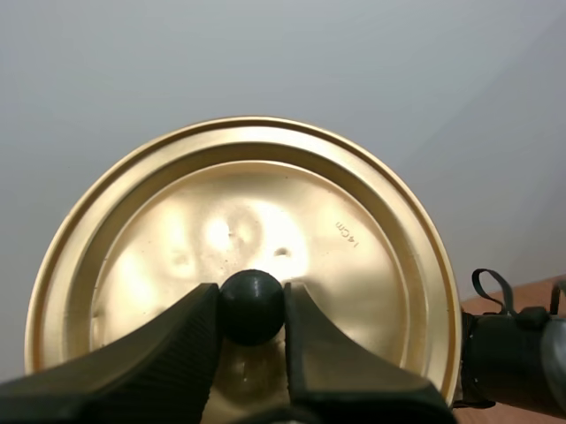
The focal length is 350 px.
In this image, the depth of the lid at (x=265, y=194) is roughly 0.157m.
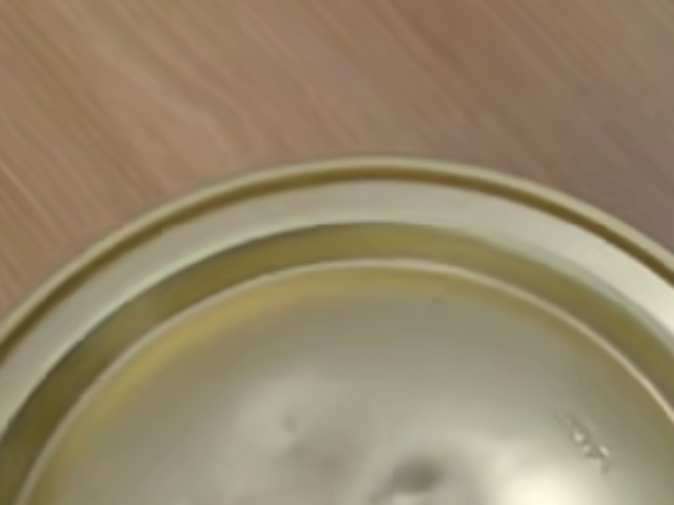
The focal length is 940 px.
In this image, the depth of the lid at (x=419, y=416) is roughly 0.148m.
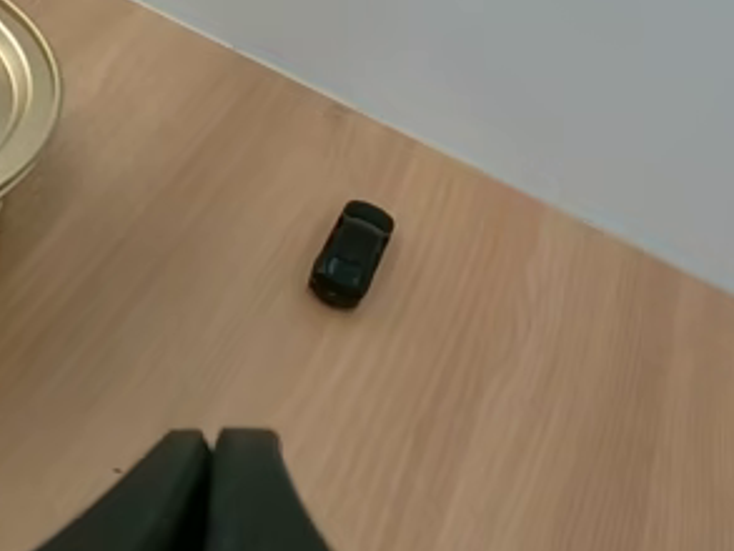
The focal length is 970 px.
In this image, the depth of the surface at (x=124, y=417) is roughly 0.384m.
